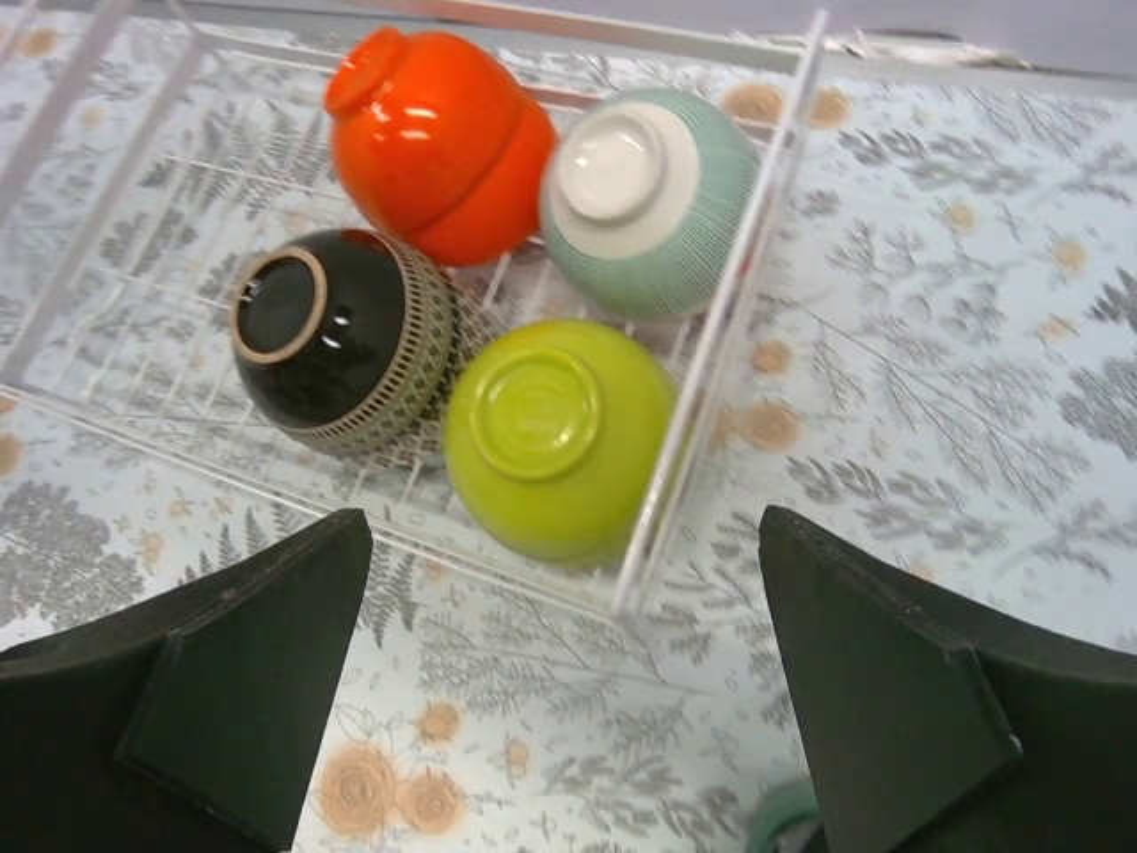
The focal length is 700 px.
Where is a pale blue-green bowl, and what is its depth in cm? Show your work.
Pixel: (665, 279)
Opposite edges: (601, 308), (682, 92)
Apparent size = sqrt((682 - 601)^2 + (308 - 92)^2) = 231 px
Actual size: about 10.3 cm
Depth = focal length * actual size / apparent size = 700 * 10.3 / 231 = 31.2 cm
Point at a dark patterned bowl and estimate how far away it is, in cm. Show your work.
Pixel: (341, 318)
Opposite edges: (341, 231), (341, 455)
Apparent size = 455 - 231 = 224 px
Actual size: about 10.2 cm
Depth = focal length * actual size / apparent size = 700 * 10.2 / 224 = 31.9 cm
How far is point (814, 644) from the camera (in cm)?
11.6
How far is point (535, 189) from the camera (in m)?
0.363
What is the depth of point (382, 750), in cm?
36.6
